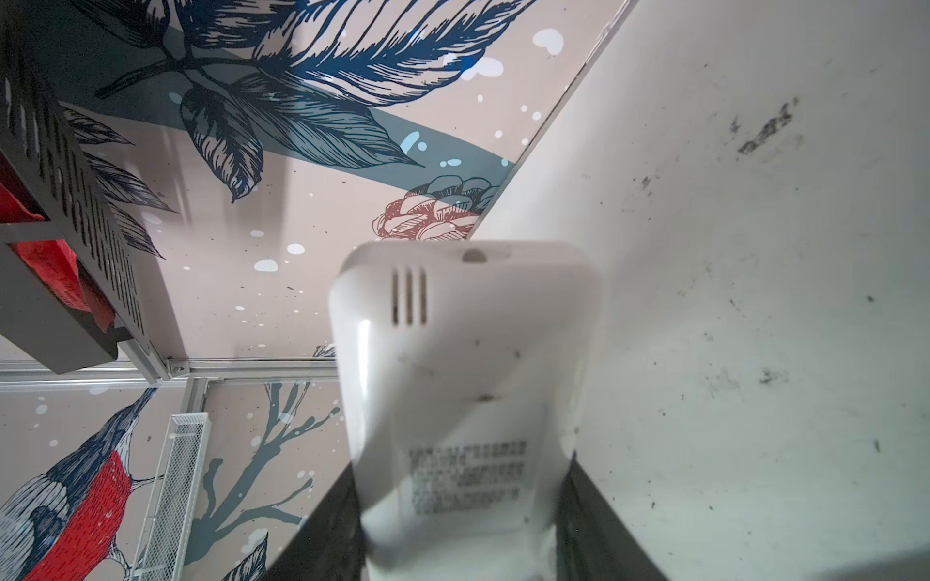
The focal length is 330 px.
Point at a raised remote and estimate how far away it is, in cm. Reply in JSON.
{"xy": [468, 383], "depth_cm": 6.3}
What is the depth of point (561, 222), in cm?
28.4
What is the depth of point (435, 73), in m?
0.301
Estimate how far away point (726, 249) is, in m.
0.174
